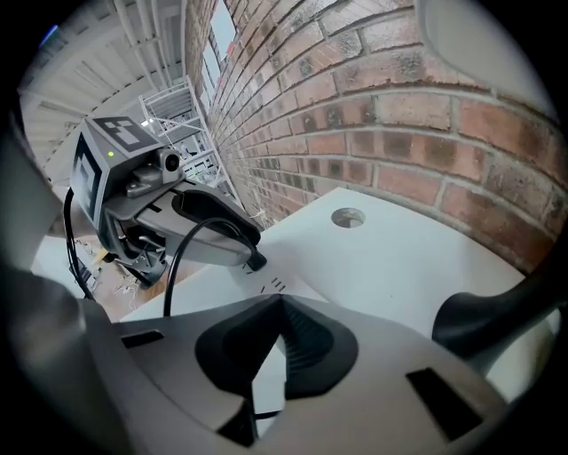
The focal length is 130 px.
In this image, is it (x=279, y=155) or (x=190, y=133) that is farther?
(x=190, y=133)

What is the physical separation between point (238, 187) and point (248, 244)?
152.2 cm

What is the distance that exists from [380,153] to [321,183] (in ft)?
0.595

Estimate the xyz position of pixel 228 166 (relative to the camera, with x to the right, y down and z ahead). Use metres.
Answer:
(-0.605, -0.660, 1.355)

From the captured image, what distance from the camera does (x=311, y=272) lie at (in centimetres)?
15.6

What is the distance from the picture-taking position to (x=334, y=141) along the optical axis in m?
0.252

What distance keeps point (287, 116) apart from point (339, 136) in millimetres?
179

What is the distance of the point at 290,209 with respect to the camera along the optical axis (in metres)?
0.610

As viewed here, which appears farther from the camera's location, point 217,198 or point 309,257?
point 309,257

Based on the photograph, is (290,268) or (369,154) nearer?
(290,268)

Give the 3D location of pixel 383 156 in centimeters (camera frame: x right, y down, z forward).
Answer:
(17.5, -12.0, 18.5)

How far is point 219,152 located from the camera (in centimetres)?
141.1

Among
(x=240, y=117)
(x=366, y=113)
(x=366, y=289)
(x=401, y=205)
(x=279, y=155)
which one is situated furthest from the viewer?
(x=240, y=117)

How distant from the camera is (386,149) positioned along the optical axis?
0.174 m

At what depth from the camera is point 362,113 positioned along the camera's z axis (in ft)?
0.551

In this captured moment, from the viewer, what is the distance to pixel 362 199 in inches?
9.56

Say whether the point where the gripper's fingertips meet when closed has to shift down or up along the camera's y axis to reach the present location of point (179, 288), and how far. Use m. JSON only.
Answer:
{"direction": "down", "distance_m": 0.051}

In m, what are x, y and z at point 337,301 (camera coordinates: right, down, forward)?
(0.056, 0.077, 0.120)

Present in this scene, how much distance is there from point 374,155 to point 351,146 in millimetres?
52

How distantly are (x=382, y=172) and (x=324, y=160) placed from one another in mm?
144

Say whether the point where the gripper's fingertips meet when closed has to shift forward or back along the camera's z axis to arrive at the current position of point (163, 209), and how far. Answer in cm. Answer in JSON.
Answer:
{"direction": "back", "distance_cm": 2.3}

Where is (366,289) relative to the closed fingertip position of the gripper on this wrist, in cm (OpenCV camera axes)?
(9.5, 1.3, 1.3)

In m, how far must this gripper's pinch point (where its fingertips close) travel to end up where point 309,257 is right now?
0.081

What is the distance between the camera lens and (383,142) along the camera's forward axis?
0.558 ft

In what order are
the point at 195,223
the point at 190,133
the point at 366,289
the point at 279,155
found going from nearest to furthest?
the point at 195,223 < the point at 366,289 < the point at 279,155 < the point at 190,133

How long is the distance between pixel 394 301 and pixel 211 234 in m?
0.180

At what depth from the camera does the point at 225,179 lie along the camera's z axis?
5.251 ft
